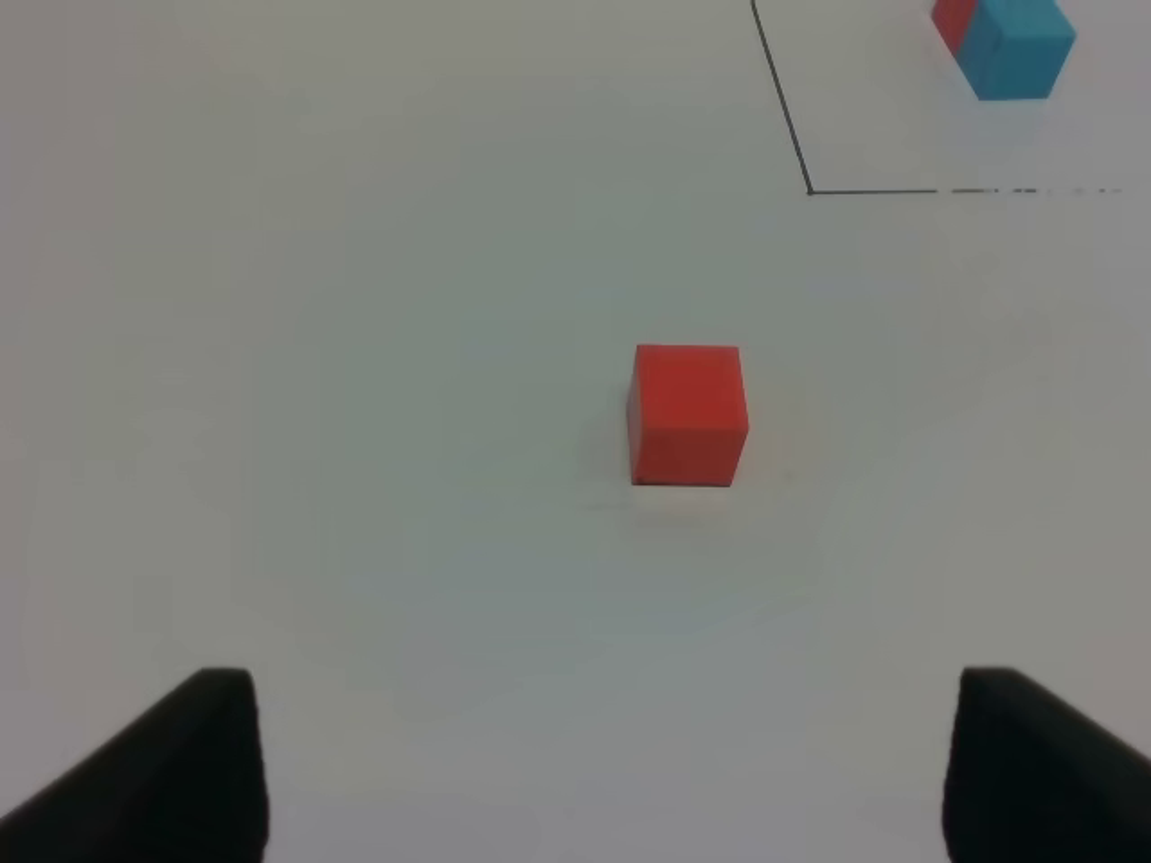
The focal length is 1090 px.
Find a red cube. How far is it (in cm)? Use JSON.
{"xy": [687, 414], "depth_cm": 37.3}
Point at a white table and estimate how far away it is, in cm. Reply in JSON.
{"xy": [322, 358], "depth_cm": 43.3}
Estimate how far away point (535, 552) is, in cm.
38.2
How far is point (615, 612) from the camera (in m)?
0.370
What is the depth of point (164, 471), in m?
0.392
